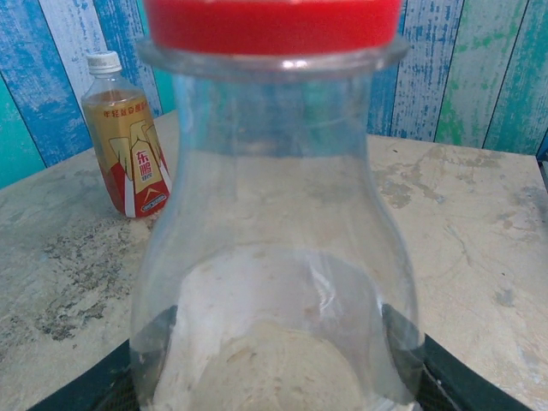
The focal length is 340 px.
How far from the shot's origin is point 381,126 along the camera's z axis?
2.132 ft

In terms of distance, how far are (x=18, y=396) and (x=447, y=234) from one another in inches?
15.81

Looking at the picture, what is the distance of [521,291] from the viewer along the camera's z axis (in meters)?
0.290

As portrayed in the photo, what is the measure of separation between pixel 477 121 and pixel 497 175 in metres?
0.153

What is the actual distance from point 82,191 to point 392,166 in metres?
0.451

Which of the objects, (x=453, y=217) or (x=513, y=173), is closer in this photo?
(x=453, y=217)

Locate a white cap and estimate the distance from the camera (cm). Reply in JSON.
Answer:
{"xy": [104, 62], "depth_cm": 33.1}

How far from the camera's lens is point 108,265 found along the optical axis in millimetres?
341

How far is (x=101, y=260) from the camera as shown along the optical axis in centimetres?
34.8

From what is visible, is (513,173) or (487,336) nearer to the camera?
(487,336)

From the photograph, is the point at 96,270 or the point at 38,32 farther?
the point at 38,32

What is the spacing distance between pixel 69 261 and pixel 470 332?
0.382 m

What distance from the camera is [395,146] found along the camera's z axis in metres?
0.554

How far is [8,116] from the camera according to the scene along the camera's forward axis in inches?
19.57

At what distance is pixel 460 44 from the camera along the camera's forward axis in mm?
523

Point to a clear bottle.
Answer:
[274,257]

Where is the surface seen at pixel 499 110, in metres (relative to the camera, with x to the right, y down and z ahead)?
(0.370, -0.158, 0.546)

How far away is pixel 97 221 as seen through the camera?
409 millimetres

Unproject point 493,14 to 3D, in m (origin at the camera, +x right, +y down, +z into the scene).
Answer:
(0.321, -0.281, 0.486)

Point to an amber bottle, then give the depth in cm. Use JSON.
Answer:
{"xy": [128, 145], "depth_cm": 36.1}
